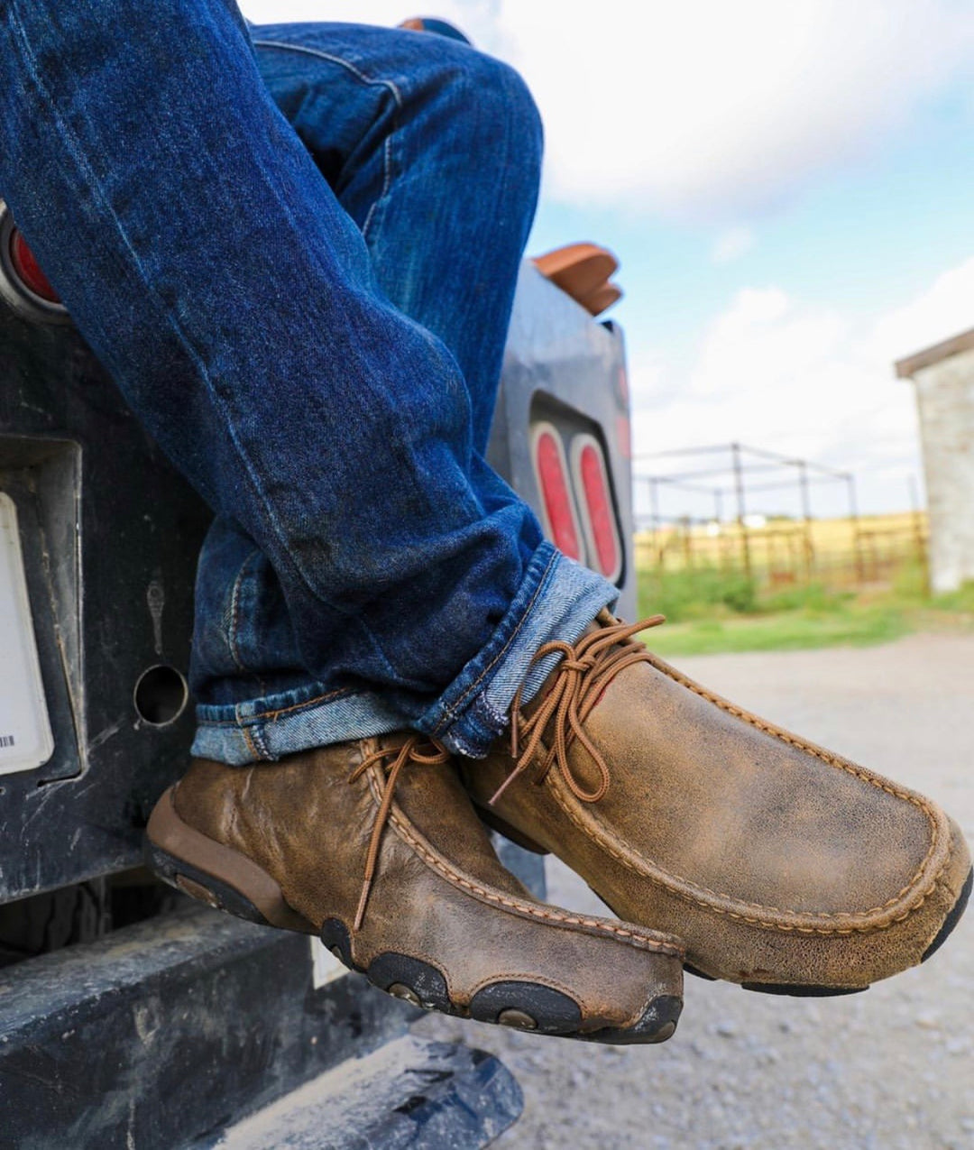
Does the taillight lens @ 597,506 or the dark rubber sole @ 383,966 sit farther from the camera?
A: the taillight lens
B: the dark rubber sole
A
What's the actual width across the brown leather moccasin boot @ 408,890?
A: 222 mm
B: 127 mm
B
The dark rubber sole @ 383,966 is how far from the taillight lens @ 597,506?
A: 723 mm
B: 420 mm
A
